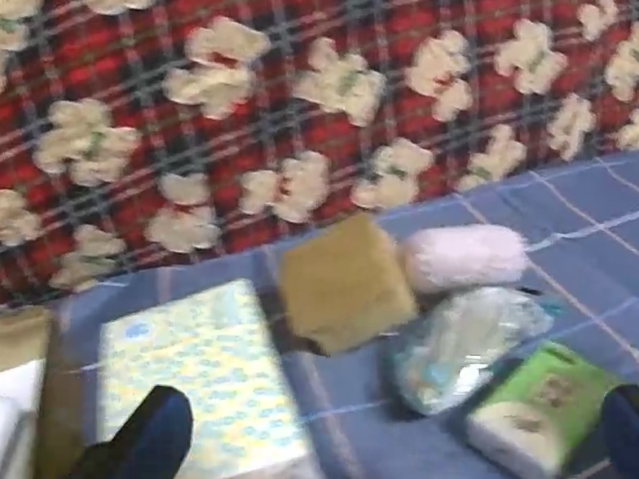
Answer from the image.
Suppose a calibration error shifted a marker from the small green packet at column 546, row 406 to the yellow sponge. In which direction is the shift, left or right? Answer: left
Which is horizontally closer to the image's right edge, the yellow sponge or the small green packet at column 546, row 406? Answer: the small green packet
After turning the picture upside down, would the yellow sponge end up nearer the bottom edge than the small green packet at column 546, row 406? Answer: yes
